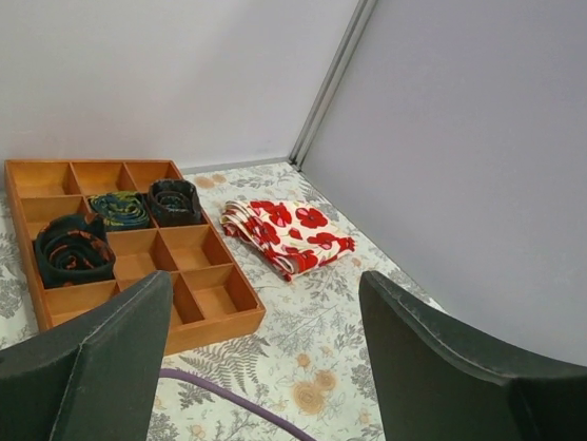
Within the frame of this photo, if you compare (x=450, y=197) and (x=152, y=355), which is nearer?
(x=152, y=355)

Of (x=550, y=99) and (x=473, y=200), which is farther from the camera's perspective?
(x=473, y=200)

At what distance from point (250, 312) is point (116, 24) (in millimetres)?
437

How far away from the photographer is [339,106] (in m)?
1.007

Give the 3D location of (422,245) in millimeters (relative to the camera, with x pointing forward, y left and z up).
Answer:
(924, -258, -50)

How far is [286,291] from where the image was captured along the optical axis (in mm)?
713

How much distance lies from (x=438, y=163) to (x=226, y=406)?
23.23 inches

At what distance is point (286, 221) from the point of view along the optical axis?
2.675 feet

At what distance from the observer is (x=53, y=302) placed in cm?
50.7

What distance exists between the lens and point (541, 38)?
2.343ft

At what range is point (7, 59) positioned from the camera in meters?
0.554

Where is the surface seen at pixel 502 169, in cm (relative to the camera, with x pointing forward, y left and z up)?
(79.1, -35.8, 8.8)

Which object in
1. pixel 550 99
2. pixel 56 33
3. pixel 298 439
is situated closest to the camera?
pixel 298 439

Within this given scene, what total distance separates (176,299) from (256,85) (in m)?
0.464

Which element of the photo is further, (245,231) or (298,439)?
(245,231)

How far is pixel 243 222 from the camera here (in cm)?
75.6

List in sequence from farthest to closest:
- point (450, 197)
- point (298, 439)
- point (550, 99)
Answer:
point (450, 197), point (550, 99), point (298, 439)

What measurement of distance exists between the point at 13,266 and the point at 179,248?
0.721 ft

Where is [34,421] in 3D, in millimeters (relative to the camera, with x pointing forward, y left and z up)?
(62, 37, -29)

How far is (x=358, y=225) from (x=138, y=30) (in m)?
0.603

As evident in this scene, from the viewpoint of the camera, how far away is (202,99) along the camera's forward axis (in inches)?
31.76

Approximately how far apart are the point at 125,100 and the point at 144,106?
0.036 meters

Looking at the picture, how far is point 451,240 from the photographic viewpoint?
0.879 metres
